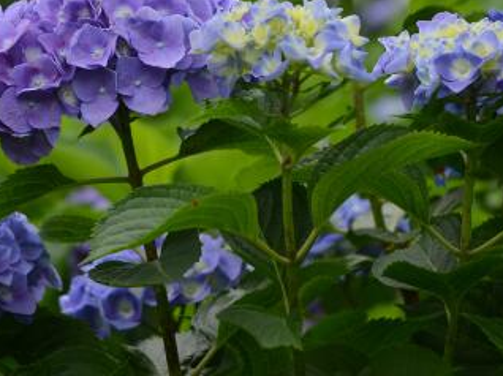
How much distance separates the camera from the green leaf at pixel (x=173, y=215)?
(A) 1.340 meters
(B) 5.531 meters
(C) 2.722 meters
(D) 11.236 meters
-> (A) 1.340 meters
